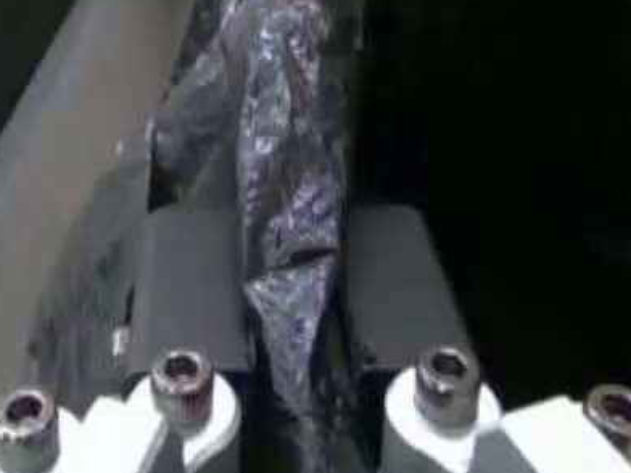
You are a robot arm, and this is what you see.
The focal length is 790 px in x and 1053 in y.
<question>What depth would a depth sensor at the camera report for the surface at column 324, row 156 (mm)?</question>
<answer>114 mm</answer>
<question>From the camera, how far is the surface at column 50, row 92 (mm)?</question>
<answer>785 mm</answer>
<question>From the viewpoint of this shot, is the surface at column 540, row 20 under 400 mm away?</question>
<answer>Yep</answer>
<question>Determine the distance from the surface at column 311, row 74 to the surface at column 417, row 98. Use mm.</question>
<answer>64 mm</answer>
